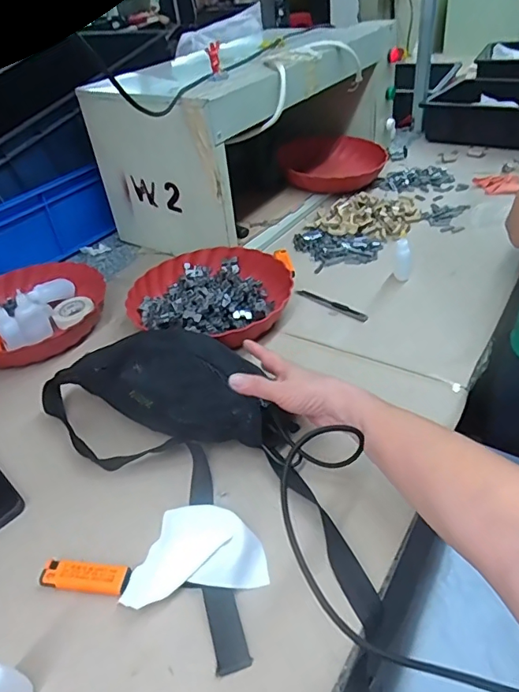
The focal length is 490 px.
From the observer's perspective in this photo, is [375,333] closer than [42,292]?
Yes

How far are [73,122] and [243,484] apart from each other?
771 millimetres

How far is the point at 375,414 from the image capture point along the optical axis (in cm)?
44.3

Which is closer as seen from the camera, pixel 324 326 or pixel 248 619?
pixel 248 619

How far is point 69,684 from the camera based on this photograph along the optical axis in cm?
38.9

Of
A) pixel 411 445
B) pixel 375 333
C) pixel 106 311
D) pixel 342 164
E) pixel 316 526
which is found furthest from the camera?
pixel 342 164

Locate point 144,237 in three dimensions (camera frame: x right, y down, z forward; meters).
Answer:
(-0.223, -0.211, 0.960)

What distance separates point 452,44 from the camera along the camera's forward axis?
2.219 m

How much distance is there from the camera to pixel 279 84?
81.0cm

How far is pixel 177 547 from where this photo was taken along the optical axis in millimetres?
461

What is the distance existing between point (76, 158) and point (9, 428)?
56.8 centimetres

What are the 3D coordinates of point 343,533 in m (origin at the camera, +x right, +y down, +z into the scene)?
(0.076, 0.169, 0.445)

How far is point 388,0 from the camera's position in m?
2.157

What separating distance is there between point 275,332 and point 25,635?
18.05 inches

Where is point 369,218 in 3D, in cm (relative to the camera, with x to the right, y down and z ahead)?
(20.6, -23.9, 92.7)

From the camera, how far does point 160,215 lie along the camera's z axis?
894mm

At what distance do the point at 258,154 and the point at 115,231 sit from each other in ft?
1.119

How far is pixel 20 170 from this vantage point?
2.828 ft

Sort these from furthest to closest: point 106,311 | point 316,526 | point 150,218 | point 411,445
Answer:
point 150,218 → point 106,311 → point 316,526 → point 411,445

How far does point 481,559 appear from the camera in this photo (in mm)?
346

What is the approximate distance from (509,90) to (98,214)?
123.7cm

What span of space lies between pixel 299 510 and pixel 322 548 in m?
0.041

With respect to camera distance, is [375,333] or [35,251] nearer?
[375,333]
